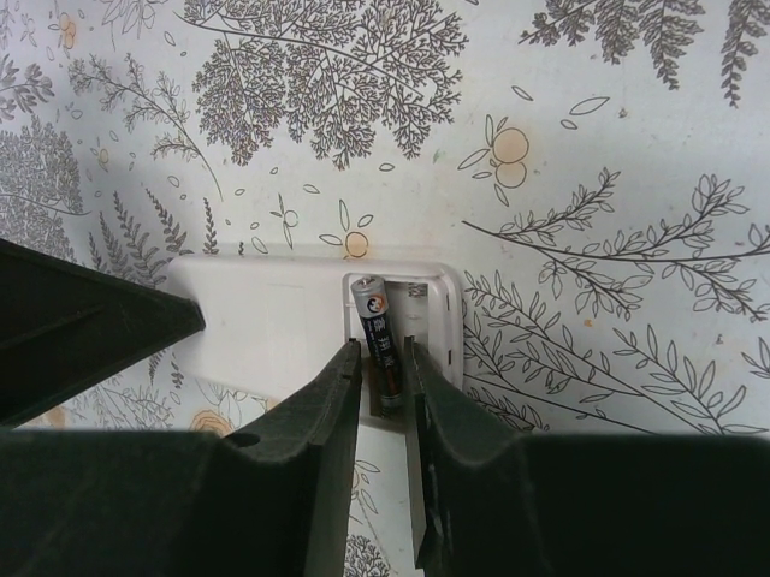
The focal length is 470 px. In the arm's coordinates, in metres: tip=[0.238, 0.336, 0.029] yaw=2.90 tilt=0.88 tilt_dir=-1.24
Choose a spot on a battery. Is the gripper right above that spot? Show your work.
Battery: at (369, 295)
Going straight down, the gripper lands at: (381, 354)
Error right in the image ≈ -0.001 m
Error up in the image ≈ 0.019 m
Image right, in the arm's axes = (cos(yaw), sin(yaw)) = (cos(2.90), sin(2.90)) = (-0.971, 0.239)
Image up, in the arm's axes = (-sin(yaw), cos(yaw)) = (-0.239, -0.971)
Move = error right * image right + error up * image up = -0.001 * (-0.971, 0.239) + 0.019 * (-0.239, -0.971) = (-0.004, -0.019) m
Target = tip + move = (0.238, 0.336) + (-0.004, -0.019) = (0.234, 0.317) m
Distance to move = sqrt((-0.004)^2 + (-0.019)^2) = 0.019 m
Lined up (within 0.02 m)? 0.019 < 0.02, so yes
